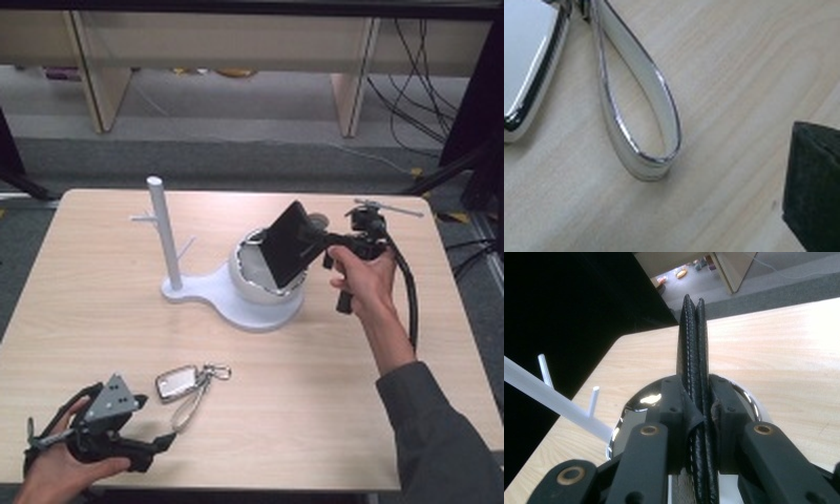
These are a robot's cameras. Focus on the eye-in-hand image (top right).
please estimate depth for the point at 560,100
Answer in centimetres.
15.4 centimetres
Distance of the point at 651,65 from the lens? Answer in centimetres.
15.7 centimetres
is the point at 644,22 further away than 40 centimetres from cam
nope
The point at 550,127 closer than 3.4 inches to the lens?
nope
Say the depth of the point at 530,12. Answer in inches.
6.1 inches
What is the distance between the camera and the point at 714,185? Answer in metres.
0.151 metres
